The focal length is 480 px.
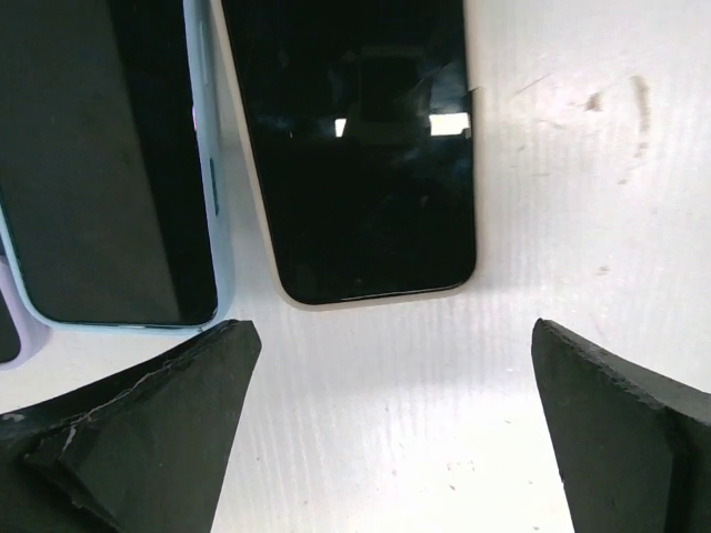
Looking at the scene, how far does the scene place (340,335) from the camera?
18.2 centimetres

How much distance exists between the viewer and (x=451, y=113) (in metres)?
0.146

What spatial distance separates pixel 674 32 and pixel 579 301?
9.2 cm

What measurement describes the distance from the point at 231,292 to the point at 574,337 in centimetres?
11.3

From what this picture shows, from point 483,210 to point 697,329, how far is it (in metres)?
0.098

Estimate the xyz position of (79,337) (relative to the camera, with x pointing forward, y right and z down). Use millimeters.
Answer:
(186, -102, 26)

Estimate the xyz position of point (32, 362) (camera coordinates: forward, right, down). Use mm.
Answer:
(192, -122, 37)

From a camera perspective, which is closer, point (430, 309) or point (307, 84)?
point (307, 84)

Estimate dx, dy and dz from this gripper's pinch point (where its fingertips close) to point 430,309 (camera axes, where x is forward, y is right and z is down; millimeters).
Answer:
(27, 17, -4)

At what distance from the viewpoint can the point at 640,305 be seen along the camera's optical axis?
171 mm

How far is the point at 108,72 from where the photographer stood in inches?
5.51

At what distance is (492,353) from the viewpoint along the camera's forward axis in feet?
0.595

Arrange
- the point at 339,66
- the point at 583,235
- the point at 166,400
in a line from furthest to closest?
the point at 583,235 > the point at 339,66 > the point at 166,400

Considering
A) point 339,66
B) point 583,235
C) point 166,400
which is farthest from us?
point 583,235

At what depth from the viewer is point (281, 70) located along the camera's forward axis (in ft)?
0.468

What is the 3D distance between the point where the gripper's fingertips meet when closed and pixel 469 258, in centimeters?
3.9

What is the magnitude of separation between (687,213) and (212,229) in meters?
0.161

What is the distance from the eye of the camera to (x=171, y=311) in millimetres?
168

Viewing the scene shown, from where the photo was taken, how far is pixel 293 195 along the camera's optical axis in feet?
0.511

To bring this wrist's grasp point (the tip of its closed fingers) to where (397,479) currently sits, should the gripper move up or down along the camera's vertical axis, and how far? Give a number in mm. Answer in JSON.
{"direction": "down", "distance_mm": 72}

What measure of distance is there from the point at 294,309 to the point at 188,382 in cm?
7.3

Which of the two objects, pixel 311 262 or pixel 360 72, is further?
pixel 311 262

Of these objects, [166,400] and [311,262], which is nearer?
[166,400]

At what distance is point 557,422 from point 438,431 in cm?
8.1

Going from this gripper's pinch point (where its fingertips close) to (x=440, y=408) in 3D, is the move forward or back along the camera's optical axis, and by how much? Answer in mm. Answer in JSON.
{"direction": "forward", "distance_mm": 43}

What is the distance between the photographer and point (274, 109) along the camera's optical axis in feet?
0.480

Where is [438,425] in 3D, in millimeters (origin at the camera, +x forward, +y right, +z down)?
(195, 34, 65)
